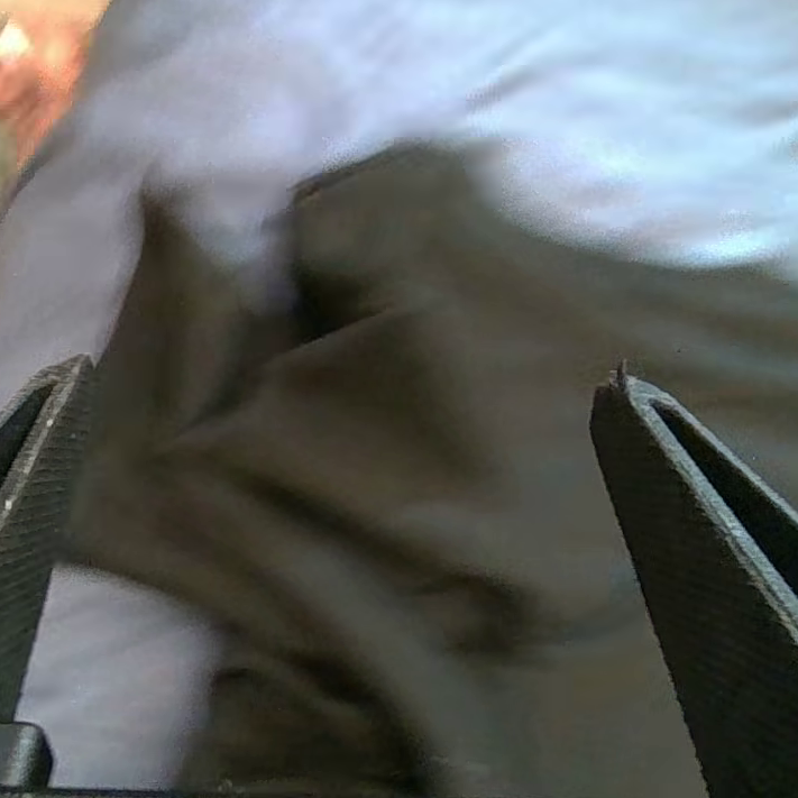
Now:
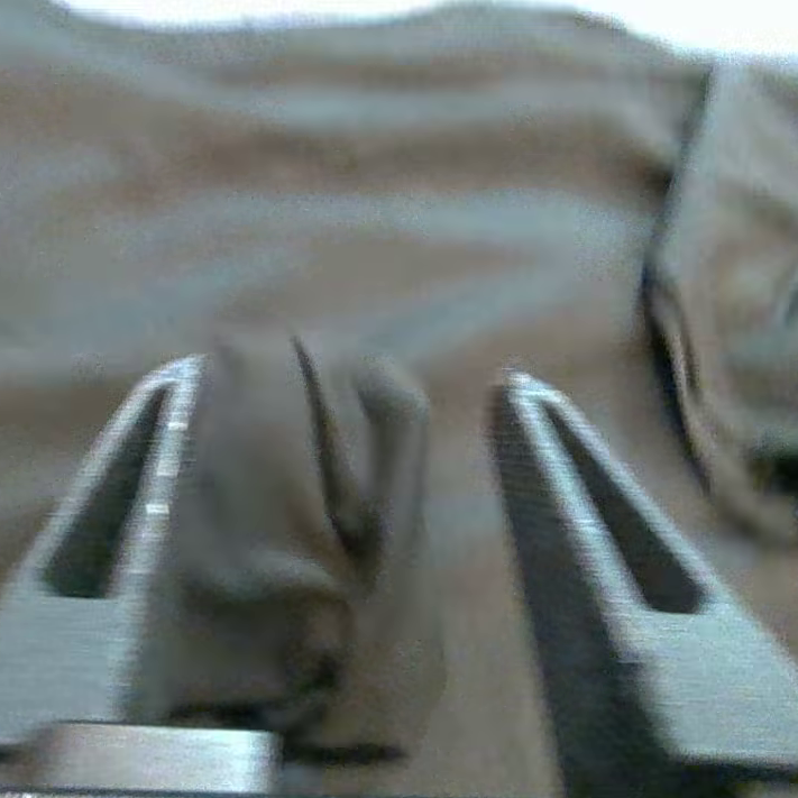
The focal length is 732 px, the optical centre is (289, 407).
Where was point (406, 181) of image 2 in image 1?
[747, 414]
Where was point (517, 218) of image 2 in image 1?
out of view
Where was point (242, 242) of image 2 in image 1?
hidden
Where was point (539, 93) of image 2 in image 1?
out of view
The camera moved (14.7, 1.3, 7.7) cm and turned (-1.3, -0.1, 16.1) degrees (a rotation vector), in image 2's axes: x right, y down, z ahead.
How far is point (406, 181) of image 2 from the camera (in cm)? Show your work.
In image 1: (747, 414)
Lens distortion: small
With the camera's turn undone = (747, 414) rotated by (1.3, 0.1, -16.1) degrees = (731, 270)
Disparity in x = 731 − 406 = 325 px
Pixels from centre = 731 − 289 = 442 px
Depth = (focal length × move right − pixels from centre × move ahead) / disparity = (732 × 14.7 − 442 × 7.7) / 325 = (10760.4 − 3403.4) / 325 = 7357 / 325 = 22.6 cm
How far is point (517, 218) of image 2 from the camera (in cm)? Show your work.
In image 1: out of view, so can't triangulate
Depth ≈ 22.2 cm
